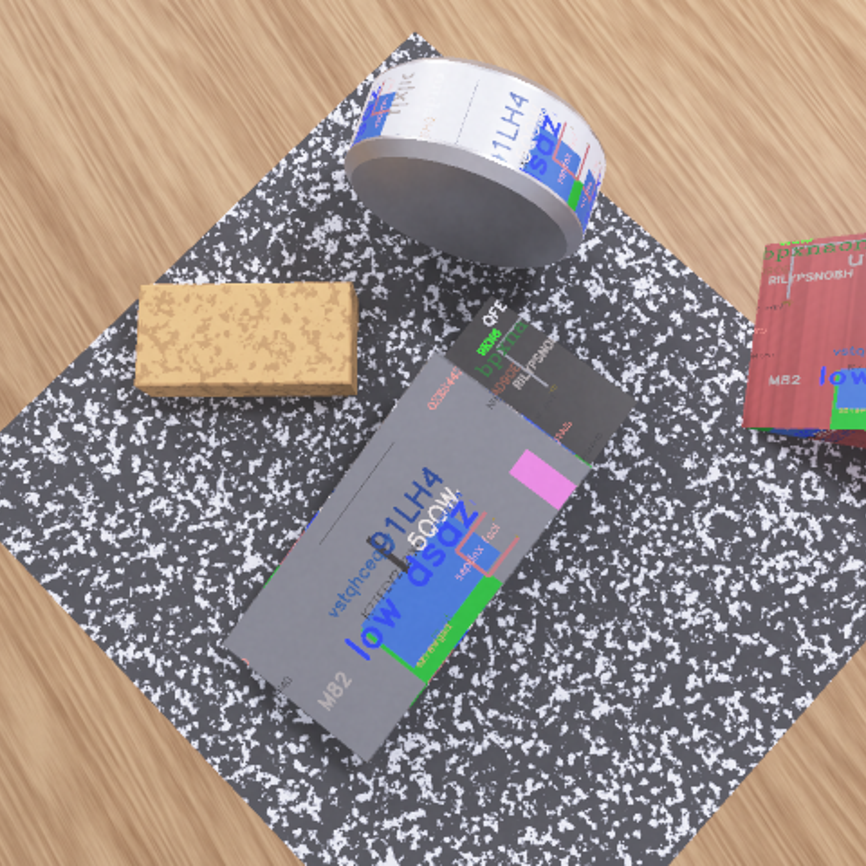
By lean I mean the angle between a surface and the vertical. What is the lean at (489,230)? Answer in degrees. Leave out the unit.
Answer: 0
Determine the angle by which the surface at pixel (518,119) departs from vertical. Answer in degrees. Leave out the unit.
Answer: 73
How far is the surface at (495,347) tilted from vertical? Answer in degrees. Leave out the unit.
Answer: 90
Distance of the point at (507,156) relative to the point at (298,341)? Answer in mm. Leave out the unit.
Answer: 103
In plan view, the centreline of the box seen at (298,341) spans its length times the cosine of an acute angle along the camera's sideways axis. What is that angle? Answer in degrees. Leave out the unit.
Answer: 0
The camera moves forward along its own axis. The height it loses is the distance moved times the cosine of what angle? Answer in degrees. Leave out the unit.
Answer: 10
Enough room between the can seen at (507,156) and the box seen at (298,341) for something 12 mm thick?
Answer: yep
